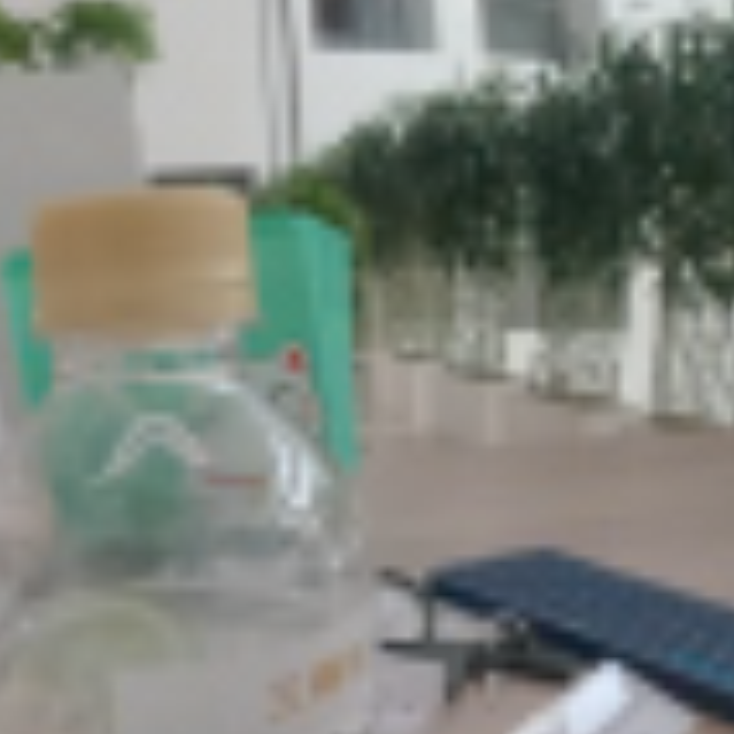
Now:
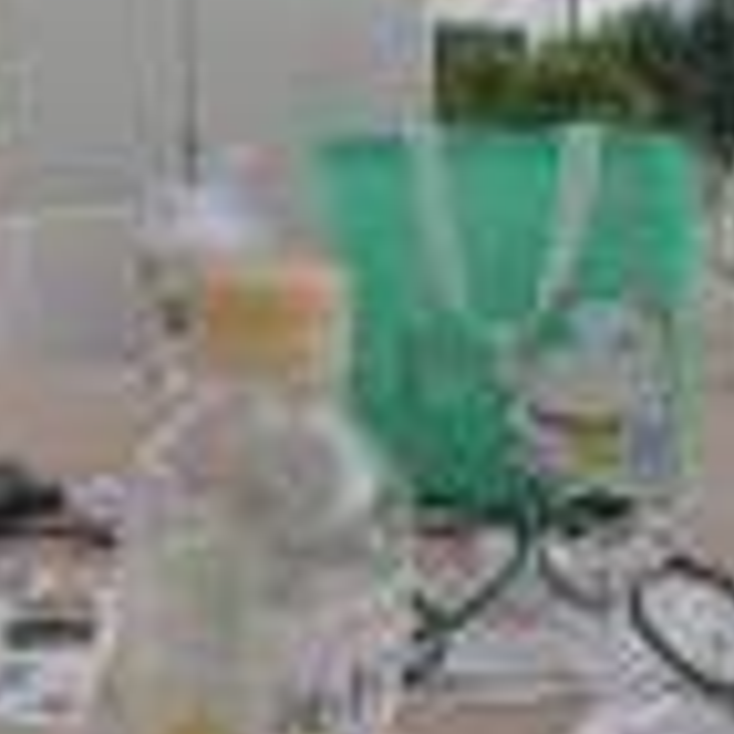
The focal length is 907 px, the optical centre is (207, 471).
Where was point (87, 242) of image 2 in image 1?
out of view
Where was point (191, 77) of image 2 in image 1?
out of view
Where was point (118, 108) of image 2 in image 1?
out of view
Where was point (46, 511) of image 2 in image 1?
out of view
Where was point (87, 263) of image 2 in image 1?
out of view
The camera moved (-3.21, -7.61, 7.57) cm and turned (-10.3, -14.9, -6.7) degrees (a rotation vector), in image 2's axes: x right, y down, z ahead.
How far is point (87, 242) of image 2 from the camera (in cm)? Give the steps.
In image 1: out of view, so can't triangulate
Depth by eye ≈ 106.5 cm
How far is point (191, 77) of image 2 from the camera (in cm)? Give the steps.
In image 1: out of view, so can't triangulate
Depth by eye ≈ 276.5 cm
